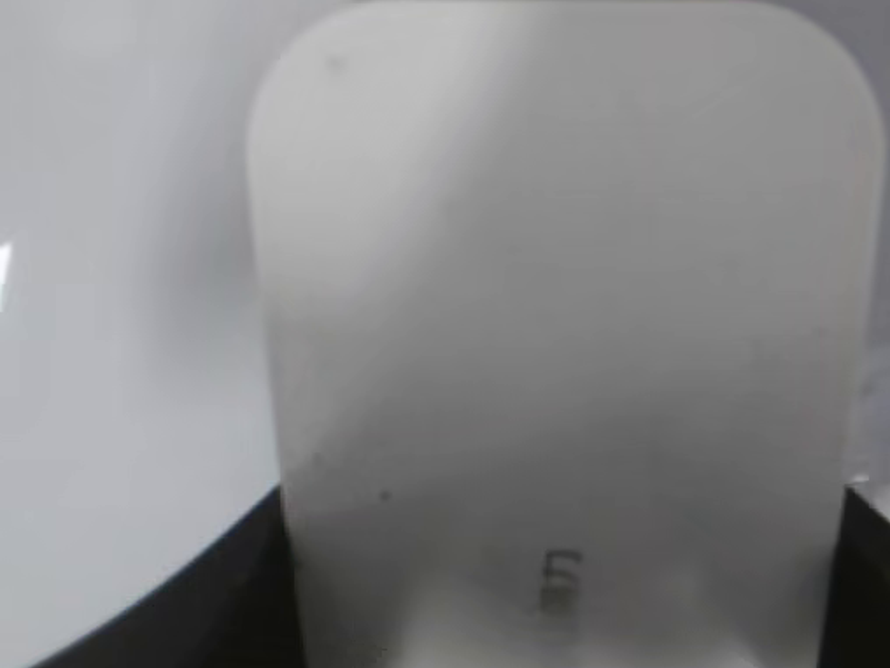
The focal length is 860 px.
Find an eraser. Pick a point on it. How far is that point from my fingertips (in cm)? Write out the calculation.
Where the fingertips would meet: pixel (556, 516), depth: about 12.1 cm
Eraser: pixel (566, 349), depth: about 8.6 cm
Ahead = object depth - fingertip depth = 8.6 - 12.1 = -3.5 cm
Right of the fingertips: about 0.1 cm
Down from the fingertips: about -2.4 cm
Straight-line distance = sqrt(ahead^2 + right^2 + down^2) = sqrt((-3.5)^2 + 0.1^2 + (-2.4)^2) = 4.2 cm
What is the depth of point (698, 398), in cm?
8.8
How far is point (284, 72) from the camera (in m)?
0.080
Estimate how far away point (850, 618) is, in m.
0.088
